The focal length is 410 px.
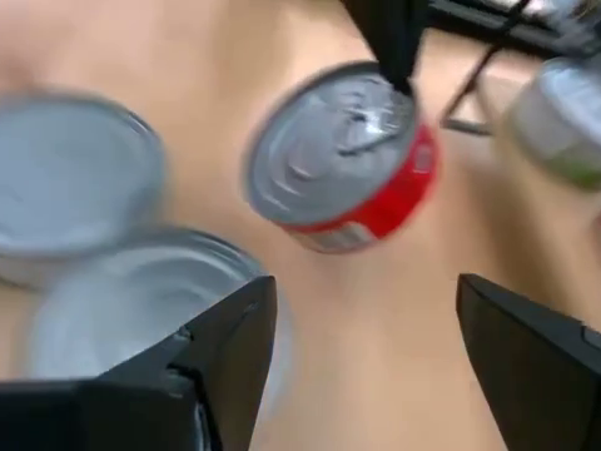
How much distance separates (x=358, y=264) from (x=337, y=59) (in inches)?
7.53

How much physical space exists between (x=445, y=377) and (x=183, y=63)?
25.2 cm

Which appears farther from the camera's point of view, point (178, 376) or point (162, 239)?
point (162, 239)

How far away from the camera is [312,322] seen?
194 millimetres

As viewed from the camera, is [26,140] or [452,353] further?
[452,353]

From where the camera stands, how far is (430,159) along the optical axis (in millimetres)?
160

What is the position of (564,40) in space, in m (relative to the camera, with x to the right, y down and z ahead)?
(0.292, -0.205, 0.426)

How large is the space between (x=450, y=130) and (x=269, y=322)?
0.269 m

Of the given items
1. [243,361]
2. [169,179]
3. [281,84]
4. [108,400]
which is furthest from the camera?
[281,84]

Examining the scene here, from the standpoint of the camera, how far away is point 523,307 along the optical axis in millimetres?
79

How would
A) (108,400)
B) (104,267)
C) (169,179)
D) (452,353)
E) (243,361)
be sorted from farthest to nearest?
(169,179)
(452,353)
(104,267)
(243,361)
(108,400)

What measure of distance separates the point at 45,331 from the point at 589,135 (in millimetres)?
265

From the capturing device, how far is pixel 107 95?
245mm

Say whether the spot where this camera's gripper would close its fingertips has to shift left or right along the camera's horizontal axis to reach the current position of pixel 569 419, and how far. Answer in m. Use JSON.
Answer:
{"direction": "right", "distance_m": 0.025}

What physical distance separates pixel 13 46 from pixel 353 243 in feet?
0.781

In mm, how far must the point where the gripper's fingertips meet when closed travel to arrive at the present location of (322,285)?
99

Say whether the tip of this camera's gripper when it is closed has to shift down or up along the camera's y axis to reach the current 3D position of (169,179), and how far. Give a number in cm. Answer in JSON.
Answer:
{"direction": "up", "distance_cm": 4.2}

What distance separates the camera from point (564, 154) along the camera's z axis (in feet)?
0.732

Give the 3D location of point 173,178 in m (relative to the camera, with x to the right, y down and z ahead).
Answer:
(-0.068, -0.025, 0.223)

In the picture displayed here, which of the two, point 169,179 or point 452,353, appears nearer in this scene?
point 452,353

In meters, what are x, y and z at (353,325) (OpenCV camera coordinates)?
(0.026, 0.049, 0.198)

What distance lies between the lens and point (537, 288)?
0.784ft

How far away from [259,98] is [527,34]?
12.77 inches

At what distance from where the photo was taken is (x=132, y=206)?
17.1 centimetres

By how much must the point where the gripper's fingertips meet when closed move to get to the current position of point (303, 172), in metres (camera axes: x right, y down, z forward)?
(-0.016, -0.040, 0.060)

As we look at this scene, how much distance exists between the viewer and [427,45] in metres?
0.382

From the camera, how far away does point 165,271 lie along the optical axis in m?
0.159
